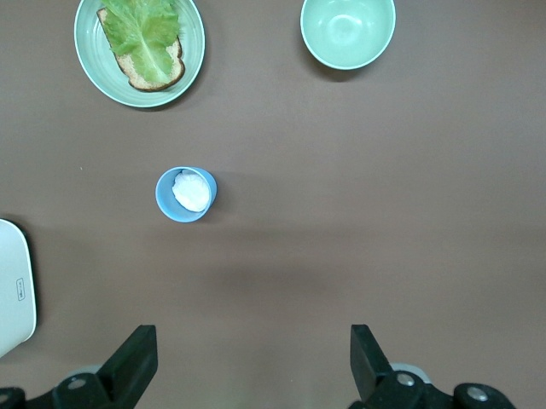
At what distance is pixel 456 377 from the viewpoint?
2.055 ft

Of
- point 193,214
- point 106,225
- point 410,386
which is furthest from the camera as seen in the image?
point 106,225

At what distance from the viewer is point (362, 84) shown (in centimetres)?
53.4

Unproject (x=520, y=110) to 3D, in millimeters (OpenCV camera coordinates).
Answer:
(404, -162, 540)

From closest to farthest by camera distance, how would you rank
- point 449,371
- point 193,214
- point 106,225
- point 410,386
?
point 410,386 → point 193,214 → point 106,225 → point 449,371

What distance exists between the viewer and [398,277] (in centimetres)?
59.1

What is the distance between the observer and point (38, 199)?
0.568m

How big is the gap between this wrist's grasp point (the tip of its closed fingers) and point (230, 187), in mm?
417

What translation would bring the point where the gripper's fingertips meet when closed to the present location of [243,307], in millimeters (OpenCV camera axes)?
(-48, 118, 437)

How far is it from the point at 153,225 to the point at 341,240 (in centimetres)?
32.9

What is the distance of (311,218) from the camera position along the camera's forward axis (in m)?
0.572

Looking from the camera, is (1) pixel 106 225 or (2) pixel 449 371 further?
(2) pixel 449 371

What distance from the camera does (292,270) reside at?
58.9 centimetres

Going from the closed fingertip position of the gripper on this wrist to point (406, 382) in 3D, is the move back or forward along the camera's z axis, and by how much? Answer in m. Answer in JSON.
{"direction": "back", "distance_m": 0.063}

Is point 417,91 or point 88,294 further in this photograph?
point 88,294

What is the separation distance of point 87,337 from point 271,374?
0.353 metres

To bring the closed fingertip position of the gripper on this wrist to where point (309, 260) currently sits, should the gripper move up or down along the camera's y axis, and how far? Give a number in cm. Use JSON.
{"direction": "down", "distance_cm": 3.0}

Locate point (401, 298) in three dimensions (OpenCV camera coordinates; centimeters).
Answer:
(22.8, 16.4, 59.8)

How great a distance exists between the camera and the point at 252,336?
2.006 ft

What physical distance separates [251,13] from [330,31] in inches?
5.04

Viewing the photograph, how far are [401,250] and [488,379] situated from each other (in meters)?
0.316

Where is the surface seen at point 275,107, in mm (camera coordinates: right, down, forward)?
(0, -165, 541)

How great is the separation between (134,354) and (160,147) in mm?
474

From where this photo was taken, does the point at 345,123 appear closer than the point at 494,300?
Yes

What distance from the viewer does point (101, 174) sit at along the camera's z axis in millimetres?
560

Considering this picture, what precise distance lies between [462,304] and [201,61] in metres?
0.622

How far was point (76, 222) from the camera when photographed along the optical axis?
57.5cm
